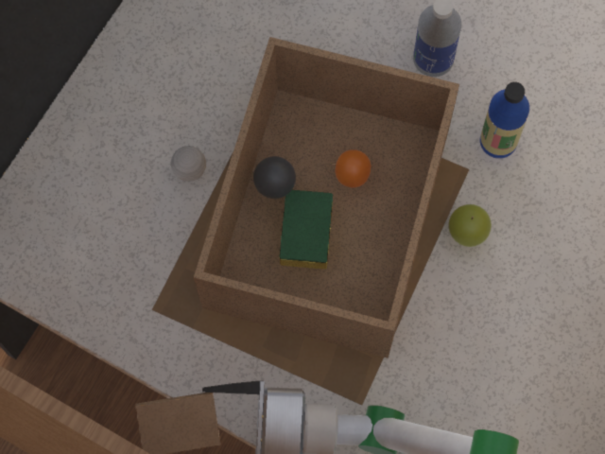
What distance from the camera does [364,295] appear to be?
7.173 ft

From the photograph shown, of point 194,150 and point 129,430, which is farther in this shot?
point 129,430

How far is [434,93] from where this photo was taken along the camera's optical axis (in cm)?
214.6

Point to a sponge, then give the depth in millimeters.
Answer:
[306,229], 2180 millimeters

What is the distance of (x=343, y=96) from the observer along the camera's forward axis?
2.253m

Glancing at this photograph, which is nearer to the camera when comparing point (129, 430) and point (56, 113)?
point (56, 113)

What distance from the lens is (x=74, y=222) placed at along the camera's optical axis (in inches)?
87.99

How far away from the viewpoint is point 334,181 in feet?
7.374

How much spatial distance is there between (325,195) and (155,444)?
1.574 feet

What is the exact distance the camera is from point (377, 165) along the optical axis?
2.256 metres

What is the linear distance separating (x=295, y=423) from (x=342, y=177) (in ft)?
1.355

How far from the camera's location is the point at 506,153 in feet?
7.370

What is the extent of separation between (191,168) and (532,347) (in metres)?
0.603

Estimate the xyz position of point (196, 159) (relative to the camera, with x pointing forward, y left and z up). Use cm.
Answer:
(221.1, 16.8, 10.7)

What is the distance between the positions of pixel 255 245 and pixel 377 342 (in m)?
0.268

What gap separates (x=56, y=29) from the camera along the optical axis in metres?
2.181

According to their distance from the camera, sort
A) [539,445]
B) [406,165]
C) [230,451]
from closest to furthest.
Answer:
[539,445], [406,165], [230,451]

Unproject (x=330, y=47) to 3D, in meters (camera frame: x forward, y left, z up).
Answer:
(2.329, -0.047, 0.299)
